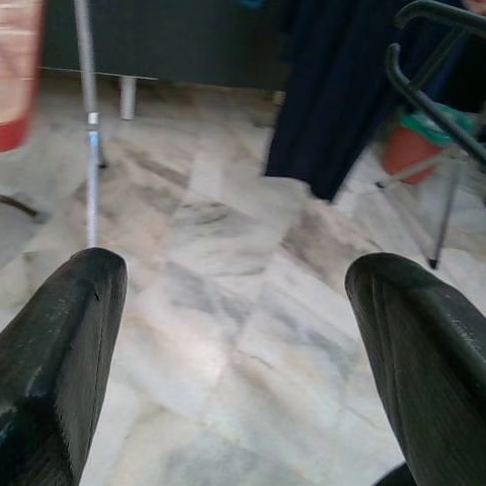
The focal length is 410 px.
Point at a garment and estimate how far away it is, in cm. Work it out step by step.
Location: (325, 56)
Edges: (285, 52), (383, 119)
Size in the image = sqrt((383 - 285)^2 + (119 - 52)^2) = 119 px
Real size: about 28.6 cm
Depth = focal length * real size / size in the image = 410 * 28.6 / 119 = 98.5 cm
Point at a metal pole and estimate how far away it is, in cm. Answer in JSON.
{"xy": [84, 34], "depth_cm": 76.2}
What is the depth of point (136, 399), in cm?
82.4
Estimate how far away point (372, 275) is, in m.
0.093
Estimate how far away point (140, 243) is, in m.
1.085
